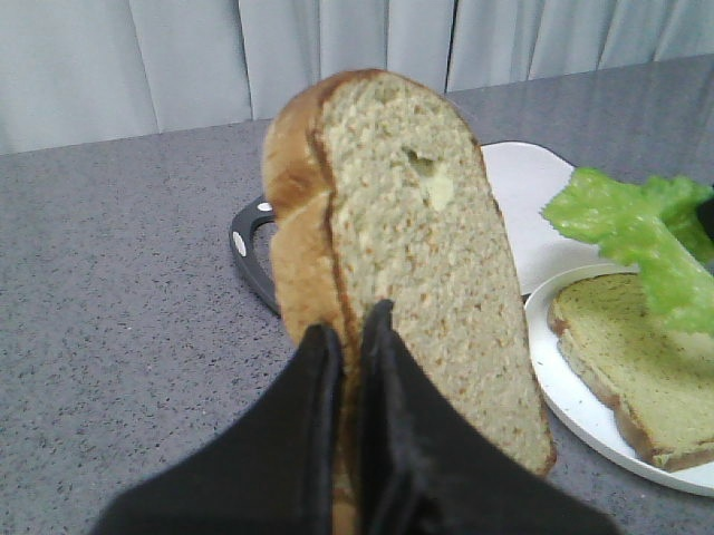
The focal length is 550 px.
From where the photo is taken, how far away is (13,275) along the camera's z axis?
44.6 cm

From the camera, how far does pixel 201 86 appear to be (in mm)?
663

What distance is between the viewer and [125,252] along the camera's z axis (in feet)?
1.544

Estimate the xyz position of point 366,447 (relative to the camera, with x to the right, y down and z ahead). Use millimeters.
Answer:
(2, 37, 99)

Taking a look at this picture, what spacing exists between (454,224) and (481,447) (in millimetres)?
95

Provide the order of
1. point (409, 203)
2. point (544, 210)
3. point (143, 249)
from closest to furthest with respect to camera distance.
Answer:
point (409, 203) < point (544, 210) < point (143, 249)

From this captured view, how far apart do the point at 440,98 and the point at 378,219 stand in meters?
0.055

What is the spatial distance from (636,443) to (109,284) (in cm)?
38.0

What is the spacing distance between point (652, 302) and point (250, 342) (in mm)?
256

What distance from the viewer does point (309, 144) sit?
0.409 feet

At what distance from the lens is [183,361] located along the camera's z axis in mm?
368

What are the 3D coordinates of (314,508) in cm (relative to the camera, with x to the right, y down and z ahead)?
(-0.5, 3.0, 6.1)

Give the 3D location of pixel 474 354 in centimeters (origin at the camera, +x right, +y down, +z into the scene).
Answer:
(3.4, 3.3, 16.0)

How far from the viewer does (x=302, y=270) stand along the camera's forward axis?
125mm

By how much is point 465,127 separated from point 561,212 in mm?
198

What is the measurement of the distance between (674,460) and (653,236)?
12.1 cm

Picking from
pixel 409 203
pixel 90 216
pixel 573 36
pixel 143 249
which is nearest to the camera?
pixel 409 203

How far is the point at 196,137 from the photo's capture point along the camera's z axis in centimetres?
66.6

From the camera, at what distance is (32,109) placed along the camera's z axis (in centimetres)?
61.8

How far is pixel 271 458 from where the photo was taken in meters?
0.069

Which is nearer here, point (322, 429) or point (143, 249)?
point (322, 429)

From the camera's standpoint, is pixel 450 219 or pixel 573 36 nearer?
pixel 450 219

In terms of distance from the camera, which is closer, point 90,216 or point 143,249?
point 143,249
